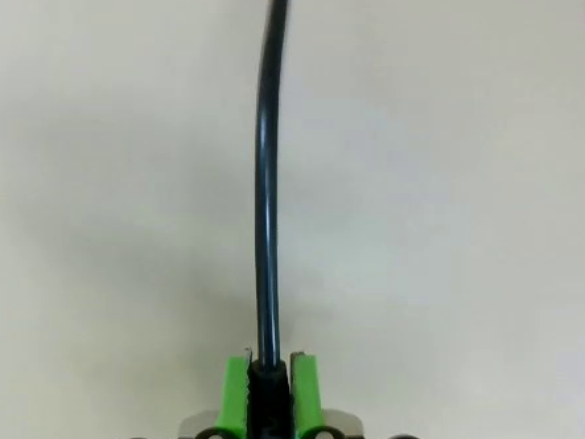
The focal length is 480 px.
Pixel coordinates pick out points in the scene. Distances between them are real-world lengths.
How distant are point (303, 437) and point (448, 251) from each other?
0.143 metres

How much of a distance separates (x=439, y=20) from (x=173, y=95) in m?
0.129

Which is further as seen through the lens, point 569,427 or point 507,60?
point 569,427

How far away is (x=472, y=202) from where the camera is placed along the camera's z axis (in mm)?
218

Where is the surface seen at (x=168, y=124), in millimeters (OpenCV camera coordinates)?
(-53, -41, 199)

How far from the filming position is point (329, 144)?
208 millimetres

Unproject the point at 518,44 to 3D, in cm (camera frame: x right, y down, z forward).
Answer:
(11.6, -9.1, 21.5)

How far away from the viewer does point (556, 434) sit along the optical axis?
236 millimetres

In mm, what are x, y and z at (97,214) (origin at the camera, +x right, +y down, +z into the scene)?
(-85, -3, 197)

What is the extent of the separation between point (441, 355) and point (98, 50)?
0.215 metres

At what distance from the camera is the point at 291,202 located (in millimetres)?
207

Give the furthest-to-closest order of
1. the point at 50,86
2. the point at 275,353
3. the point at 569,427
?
the point at 569,427 → the point at 50,86 → the point at 275,353

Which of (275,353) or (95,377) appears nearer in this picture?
(275,353)

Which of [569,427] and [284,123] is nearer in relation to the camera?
[284,123]

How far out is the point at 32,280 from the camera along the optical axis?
195 millimetres

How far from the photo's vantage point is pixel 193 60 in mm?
198

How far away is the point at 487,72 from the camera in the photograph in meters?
0.214

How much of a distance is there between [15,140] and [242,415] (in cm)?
16.4

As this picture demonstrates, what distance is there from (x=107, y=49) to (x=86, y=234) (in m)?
0.083

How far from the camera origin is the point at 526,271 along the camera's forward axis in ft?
0.735

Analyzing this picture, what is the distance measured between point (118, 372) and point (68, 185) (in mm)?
88

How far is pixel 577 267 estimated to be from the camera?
228 millimetres

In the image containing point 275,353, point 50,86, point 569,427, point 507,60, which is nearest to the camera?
point 275,353
